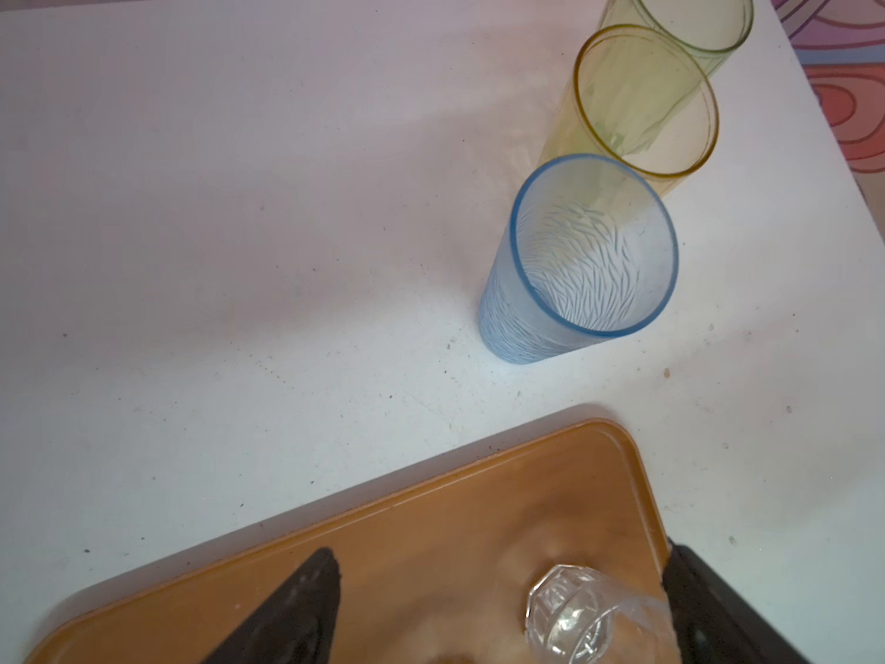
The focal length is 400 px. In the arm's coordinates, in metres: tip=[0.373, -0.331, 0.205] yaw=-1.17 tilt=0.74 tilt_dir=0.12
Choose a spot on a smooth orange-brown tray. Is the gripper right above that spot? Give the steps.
Smooth orange-brown tray: pixel (446, 551)
Going straight down, the gripper lands at: (432, 494)
Offset right in the picture ≈ 0.010 m
Offset up in the picture ≈ -0.035 m
Picture right, in the arm's axes = (cos(yaw), sin(yaw)) = (cos(-1.17), sin(-1.17)) = (0.390, -0.921)
Picture up, in the arm's axes = (-sin(yaw), cos(yaw)) = (0.921, 0.390)
Move = offset right × picture right + offset up × picture up = 0.010 × (0.390, -0.921) + (-0.035) × (0.921, 0.390) = (-0.028, -0.023) m
Target = tip + move = (0.373, -0.331) + (-0.028, -0.023) = (0.345, -0.354) m
Length of the move = √((-0.028)² + (-0.023)²) = 0.036 m
Lined up (within 0.02 m)? 0.036 ≥ 0.02, so no
